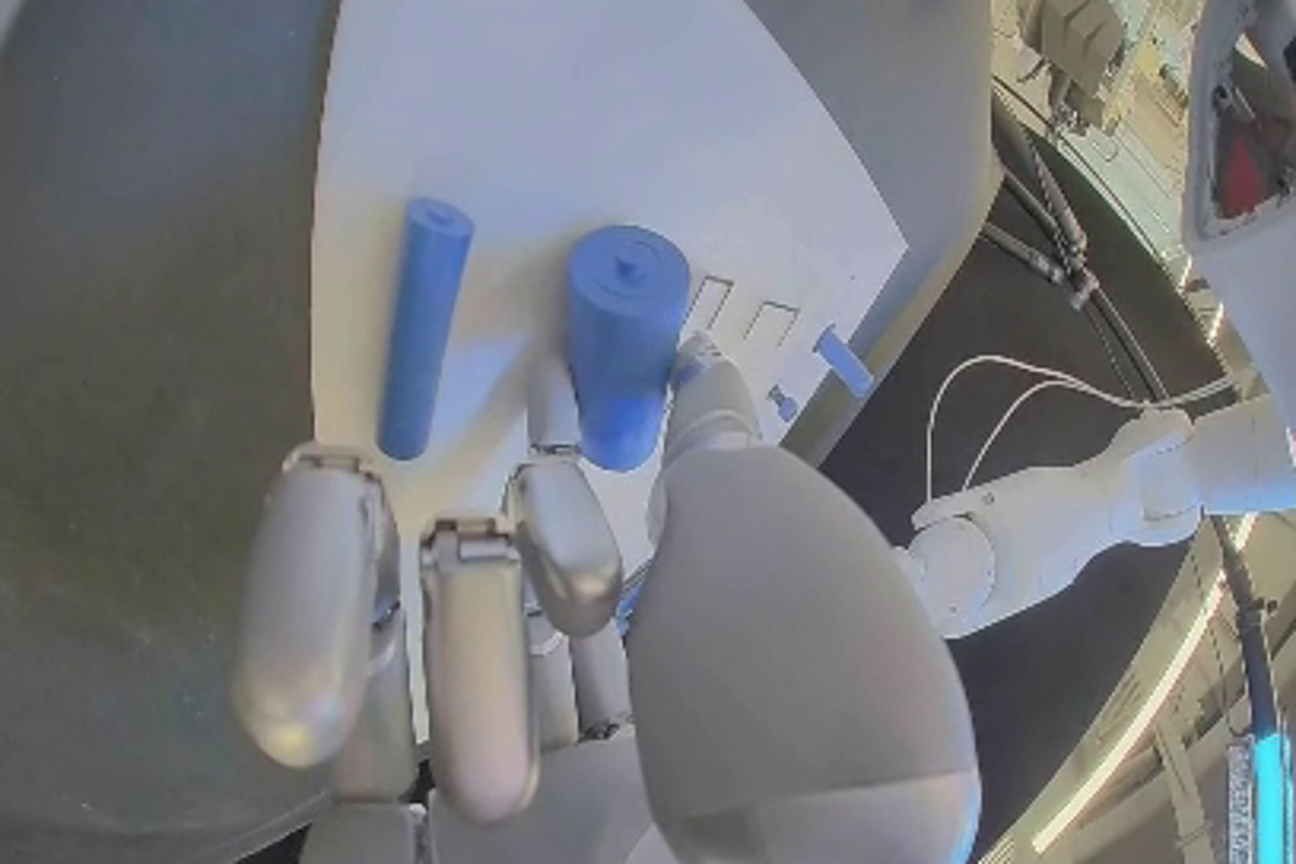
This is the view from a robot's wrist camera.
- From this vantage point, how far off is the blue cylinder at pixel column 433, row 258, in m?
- 0.07 meters.
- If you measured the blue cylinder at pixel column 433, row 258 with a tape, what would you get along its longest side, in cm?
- 5 centimeters.
